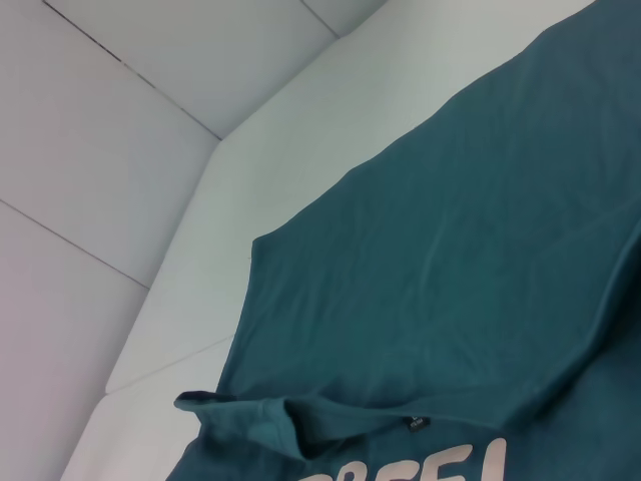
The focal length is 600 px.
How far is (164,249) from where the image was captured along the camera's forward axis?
1.141 metres

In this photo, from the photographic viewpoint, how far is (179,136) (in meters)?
1.240

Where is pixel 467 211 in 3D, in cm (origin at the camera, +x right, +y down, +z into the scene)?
(11.3, -2.5, 48.9)

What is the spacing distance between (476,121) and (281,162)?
419 millimetres

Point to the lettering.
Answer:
(398, 471)

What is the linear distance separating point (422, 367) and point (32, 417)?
0.723 metres

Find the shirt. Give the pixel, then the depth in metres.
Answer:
[481, 252], 0.447 metres

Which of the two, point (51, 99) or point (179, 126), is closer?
point (51, 99)

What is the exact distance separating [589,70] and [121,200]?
0.863 metres

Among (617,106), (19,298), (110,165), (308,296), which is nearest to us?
(617,106)

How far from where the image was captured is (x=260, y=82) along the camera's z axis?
45.46 inches

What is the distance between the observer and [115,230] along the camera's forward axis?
1.088 m

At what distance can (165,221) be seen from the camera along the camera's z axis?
45.73 inches

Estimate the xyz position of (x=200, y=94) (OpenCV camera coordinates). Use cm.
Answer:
(-24.9, -29.3, 120.3)

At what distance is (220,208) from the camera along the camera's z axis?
1.031 m

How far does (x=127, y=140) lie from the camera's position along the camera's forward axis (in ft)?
3.785

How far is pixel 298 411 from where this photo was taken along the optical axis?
17.79 inches

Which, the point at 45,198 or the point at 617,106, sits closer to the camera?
the point at 617,106

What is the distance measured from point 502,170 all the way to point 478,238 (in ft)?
0.213
